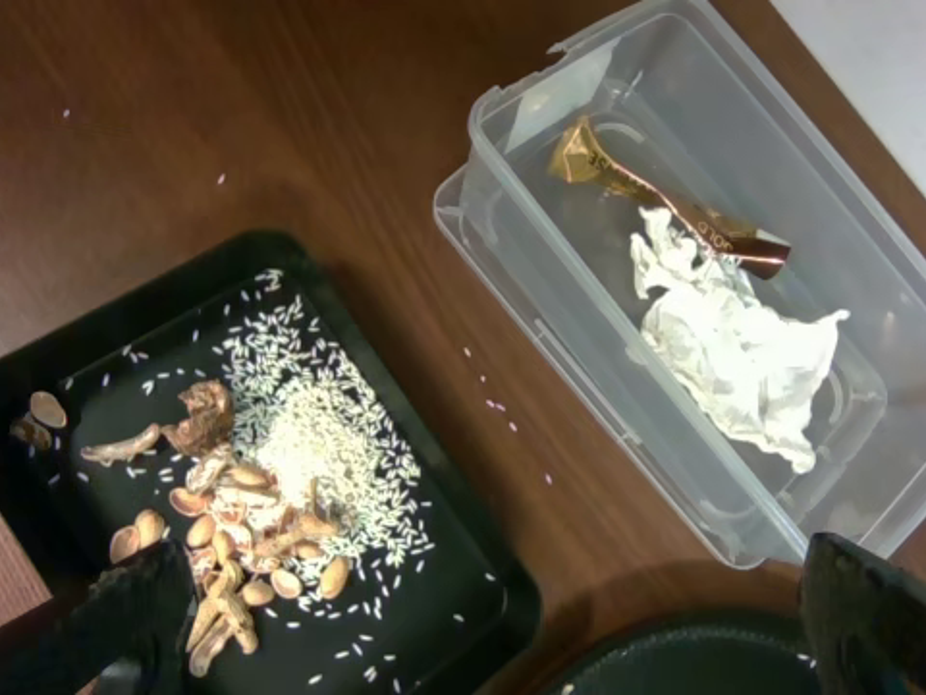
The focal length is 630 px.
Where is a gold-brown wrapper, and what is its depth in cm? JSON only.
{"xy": [581, 165], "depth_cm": 42.6}
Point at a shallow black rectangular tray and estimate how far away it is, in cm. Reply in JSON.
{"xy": [460, 616], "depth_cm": 35.7}
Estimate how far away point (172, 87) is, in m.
0.397
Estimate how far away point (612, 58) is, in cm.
39.6
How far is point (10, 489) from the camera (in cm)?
31.1
